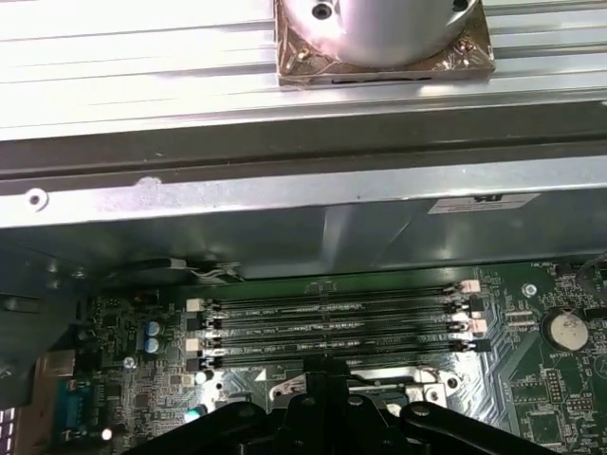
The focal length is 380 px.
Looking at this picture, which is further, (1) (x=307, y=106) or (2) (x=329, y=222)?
(1) (x=307, y=106)

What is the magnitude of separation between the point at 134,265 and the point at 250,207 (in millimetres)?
114

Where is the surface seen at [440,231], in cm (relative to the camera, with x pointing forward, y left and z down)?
(14.4, -5.3, 0.0)

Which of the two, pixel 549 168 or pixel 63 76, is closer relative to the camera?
pixel 549 168

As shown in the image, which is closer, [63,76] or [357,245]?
[357,245]

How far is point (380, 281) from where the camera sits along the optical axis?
21.9 cm

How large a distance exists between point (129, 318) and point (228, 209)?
17.7 cm

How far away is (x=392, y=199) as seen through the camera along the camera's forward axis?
0.07 m

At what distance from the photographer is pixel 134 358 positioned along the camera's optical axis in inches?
8.35

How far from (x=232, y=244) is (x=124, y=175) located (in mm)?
85

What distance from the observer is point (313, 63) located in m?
0.27

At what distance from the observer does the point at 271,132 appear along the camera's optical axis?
7.6cm

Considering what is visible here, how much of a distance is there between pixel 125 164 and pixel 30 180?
0.79 inches

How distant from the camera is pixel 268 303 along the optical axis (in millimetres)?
217

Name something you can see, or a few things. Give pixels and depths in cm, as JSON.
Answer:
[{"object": "coin battery", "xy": [568, 330], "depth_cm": 20.4}]

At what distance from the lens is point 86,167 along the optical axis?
0.07m

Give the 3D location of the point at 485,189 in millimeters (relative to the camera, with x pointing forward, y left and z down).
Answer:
(74, -36, -9)

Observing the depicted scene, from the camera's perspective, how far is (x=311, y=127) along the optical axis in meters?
0.08
